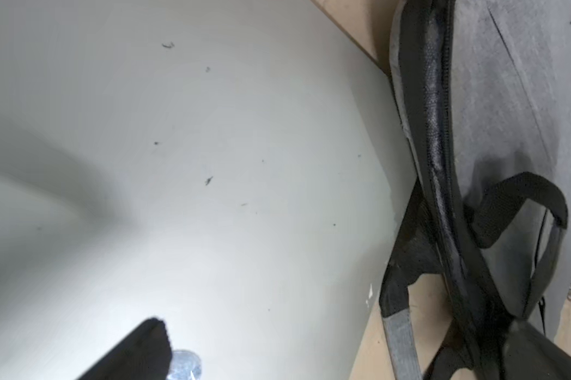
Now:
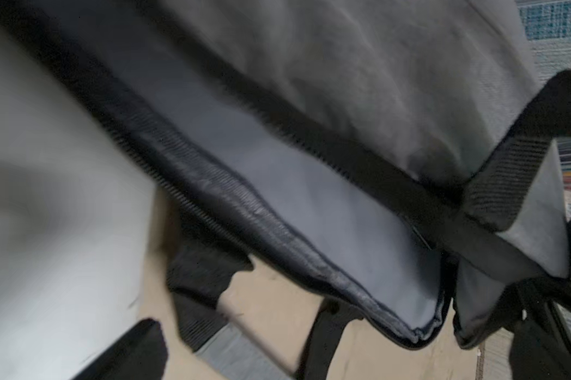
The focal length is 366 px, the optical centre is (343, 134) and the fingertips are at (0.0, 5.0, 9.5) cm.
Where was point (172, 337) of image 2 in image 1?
[376, 299]
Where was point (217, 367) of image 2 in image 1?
[389, 339]
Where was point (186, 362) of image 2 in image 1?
[378, 324]
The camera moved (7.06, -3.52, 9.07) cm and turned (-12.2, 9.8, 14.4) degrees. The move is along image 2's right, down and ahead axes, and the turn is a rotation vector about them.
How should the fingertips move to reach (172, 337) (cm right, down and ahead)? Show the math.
Same point in image 1: (376, 299)
Lens distortion: small
Corrected for the turn = (376, 299) rotated by (12.2, -9.8, -14.4) degrees = (341, 207)
Disparity in x = 341 − 172 = 169 px
Pixels from centre = 341 − 343 = -2 px
Depth = (focal length × move right − pixels from centre × move ahead) ÷ disparity = (366 × 7.06 − (-2) × 9.07) ÷ 169 = (2583.96 − (-18.14)) ÷ 169 = 2602.1 ÷ 169 = 15.4 cm
Right of the camera ≈ -7.2 cm
Down from the camera ≈ 8.0 cm
From the fingertips = (right, down, depth) − fingertips = (-7.2, 8.0, 15.4) − (0.0, 5.0, 9.5) = (-7.2, 3.0, 5.9) cm
Would the fingertips close on that exact spot? no
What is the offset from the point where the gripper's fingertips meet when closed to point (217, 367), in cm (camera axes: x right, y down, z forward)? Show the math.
Same point in image 1: (389, 339)
Lens distortion: small
Corrected for the turn = (389, 339) rotated by (12.2, -9.8, -14.4) degrees = (361, 236)
Disparity in x = 361 − 217 = 144 px
Pixels from centre = 361 − 343 = 18 px
Depth = (focal length × move right − pixels from centre × move ahead) ÷ disparity = (366 × 7.06 − 18 × 9.07) ÷ 144 = (2583.96 − 163.26) ÷ 144 = 2420.7 ÷ 144 = 16.8 cm
Right of the camera ≈ -5.8 cm
Down from the camera ≈ 10.1 cm
From the fingertips = (right, down, depth) − fingertips = (-5.8, 10.1, 16.8) − (0.0, 5.0, 9.5) = (-5.8, 5.1, 7.3) cm
Would the fingertips close on that exact spot? no
